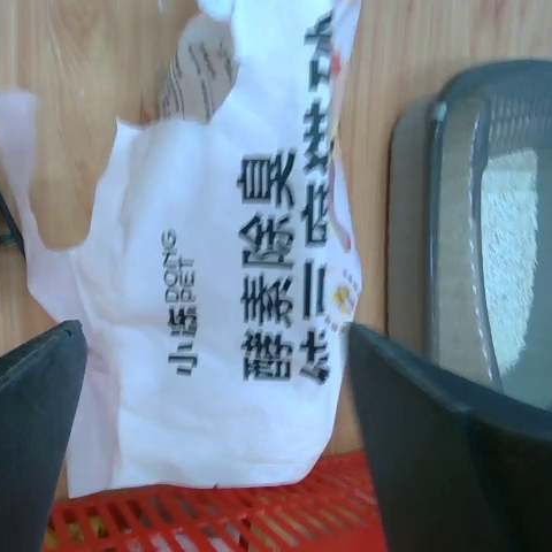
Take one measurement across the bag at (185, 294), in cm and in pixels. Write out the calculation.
True size ~ 23.0 cm
Endpoints: (172, 65), (197, 487)
Size in the image = sqrt((197 - 172)**2 + (487 - 65)**2) = 423 px
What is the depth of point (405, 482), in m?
0.10
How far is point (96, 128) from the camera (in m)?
0.31
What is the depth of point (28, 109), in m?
0.29
